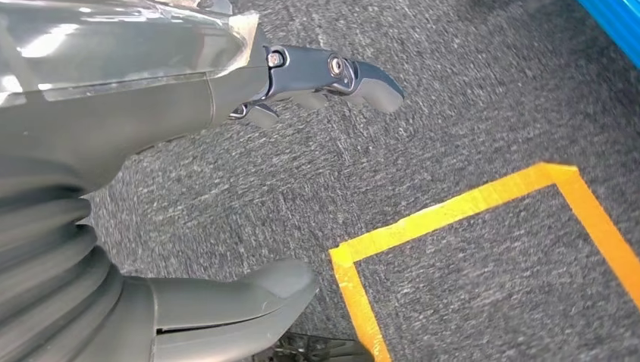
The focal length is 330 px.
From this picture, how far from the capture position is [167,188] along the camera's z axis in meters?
0.557

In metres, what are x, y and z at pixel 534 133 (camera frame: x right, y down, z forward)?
(0.321, -0.071, 0.490)

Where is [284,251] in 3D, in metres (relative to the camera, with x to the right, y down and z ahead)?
(-0.055, 0.109, 0.508)

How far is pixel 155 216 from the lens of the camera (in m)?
0.547

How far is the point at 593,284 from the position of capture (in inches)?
17.38

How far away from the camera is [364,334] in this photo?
0.472 m

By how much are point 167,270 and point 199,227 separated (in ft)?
0.282

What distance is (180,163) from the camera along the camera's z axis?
57.0cm

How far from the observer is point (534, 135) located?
489 mm

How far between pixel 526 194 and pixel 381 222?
21.4 centimetres

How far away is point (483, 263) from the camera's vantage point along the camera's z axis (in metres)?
0.466

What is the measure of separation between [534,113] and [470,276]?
0.865ft

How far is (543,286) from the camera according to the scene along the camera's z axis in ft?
1.473

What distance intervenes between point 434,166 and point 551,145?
173mm

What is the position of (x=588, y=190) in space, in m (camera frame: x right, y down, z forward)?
(0.384, 0.014, 0.465)

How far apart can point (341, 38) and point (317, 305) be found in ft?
1.453

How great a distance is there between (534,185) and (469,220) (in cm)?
10.8

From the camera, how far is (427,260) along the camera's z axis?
47.7 cm
